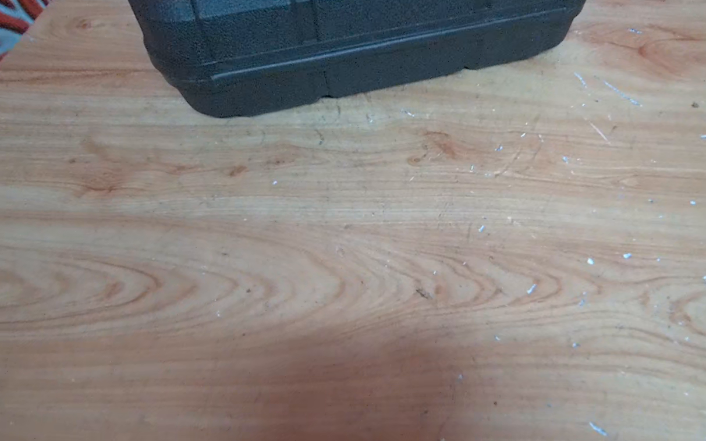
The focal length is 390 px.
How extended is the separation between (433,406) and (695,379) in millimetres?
110

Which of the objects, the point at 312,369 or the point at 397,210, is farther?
the point at 397,210

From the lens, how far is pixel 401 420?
149mm

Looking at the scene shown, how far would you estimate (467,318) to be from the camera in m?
0.167

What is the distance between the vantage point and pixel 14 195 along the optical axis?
236mm

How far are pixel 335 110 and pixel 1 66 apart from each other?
22.4 centimetres

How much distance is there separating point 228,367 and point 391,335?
0.070m

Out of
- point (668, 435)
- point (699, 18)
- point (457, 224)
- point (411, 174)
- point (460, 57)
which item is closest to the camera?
point (668, 435)

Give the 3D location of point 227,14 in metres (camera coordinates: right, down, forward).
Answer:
(-0.055, -0.087, 0.196)

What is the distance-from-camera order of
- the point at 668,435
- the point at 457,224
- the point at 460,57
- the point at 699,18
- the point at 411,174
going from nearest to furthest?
1. the point at 668,435
2. the point at 457,224
3. the point at 411,174
4. the point at 460,57
5. the point at 699,18

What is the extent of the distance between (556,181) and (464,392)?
0.117m

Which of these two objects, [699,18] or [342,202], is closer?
[342,202]

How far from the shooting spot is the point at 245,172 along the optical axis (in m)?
0.227

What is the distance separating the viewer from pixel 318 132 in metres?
0.237

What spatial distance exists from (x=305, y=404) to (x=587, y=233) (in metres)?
0.151

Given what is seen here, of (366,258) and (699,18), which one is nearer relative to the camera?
(366,258)

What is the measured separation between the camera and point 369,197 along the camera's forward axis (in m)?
0.208

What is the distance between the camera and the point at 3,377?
18.2 cm

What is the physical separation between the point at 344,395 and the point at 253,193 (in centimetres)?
11.1

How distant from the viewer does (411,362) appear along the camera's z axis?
16.1cm

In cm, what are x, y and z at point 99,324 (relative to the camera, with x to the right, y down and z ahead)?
(-11.0, 4.4, 18.9)

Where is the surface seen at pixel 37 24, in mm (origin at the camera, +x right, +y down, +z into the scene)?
(-218, -127, 320)

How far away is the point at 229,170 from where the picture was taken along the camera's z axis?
22.9 centimetres
